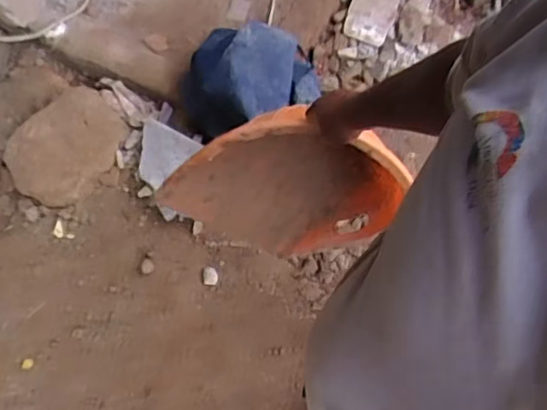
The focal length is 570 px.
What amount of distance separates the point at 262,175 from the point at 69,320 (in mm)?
757

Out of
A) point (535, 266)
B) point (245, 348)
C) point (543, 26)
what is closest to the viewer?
point (535, 266)

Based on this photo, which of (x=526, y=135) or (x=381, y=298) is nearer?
(x=526, y=135)

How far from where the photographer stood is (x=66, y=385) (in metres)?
1.45

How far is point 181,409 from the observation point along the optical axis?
4.607 ft

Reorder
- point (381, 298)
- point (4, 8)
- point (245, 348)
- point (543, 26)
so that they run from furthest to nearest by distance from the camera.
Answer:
point (4, 8) > point (245, 348) > point (381, 298) > point (543, 26)

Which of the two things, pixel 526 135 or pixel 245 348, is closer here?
pixel 526 135

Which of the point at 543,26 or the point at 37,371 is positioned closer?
the point at 543,26

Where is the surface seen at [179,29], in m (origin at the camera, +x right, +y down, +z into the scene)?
(-0.289, -0.537, 1.738)

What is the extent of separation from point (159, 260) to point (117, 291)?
0.14 meters

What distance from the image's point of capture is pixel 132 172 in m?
1.61

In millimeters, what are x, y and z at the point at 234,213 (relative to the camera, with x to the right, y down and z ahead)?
(-78, 16, 1138)

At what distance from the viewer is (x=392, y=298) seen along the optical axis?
35.1cm

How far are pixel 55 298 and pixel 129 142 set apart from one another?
0.47 metres

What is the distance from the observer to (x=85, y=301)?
1509 millimetres

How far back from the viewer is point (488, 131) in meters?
0.28

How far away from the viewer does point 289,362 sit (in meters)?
1.42

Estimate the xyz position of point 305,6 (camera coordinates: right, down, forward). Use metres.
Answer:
(0.097, -0.602, 1.720)

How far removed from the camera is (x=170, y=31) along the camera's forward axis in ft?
5.71

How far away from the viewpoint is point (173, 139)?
1517mm

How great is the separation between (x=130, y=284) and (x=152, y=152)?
1.177ft

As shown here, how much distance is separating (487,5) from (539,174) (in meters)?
1.69

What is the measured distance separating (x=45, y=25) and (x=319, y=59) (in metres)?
0.84
